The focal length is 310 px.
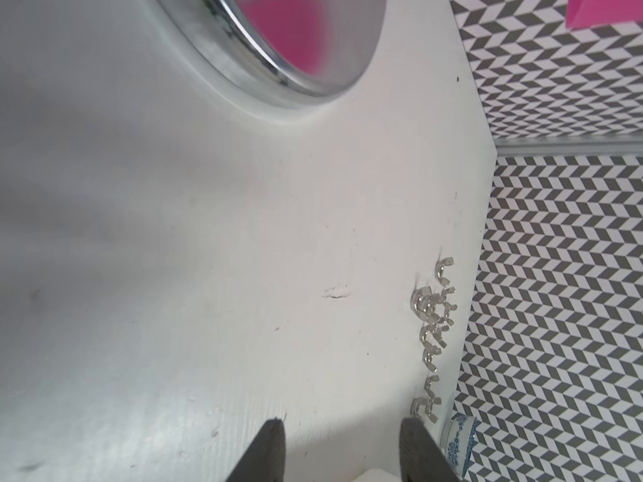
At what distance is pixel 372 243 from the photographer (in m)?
0.265

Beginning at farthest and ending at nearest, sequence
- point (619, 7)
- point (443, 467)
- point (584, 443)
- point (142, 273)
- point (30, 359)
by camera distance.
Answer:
point (584, 443)
point (619, 7)
point (142, 273)
point (30, 359)
point (443, 467)

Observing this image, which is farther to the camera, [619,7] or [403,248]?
[403,248]

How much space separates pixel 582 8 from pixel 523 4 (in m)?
0.256

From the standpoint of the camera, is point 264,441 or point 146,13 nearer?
point 264,441

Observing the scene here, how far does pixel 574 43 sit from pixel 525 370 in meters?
0.623

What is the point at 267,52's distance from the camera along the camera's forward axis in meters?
0.123

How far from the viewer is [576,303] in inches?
25.92

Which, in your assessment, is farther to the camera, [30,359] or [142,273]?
[142,273]

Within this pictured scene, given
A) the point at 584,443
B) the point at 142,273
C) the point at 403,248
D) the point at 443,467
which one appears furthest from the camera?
the point at 584,443

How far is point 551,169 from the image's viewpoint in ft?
2.275

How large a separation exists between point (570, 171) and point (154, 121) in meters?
0.838

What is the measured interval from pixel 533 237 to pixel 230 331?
0.776m

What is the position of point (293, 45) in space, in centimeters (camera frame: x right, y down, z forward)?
(-1.2, -7.8, 13.3)

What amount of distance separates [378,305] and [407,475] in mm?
220

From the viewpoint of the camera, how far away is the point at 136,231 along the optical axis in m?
0.110

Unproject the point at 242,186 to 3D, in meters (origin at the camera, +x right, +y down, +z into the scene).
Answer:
(-0.037, -0.024, 0.146)

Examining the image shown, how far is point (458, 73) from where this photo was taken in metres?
0.404

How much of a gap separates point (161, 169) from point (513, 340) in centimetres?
83.0

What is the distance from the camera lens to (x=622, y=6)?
0.146 meters

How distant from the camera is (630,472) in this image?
590mm

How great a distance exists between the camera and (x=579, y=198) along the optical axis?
0.664 metres

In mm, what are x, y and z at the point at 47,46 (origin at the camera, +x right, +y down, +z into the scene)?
(-76, -50, 87)
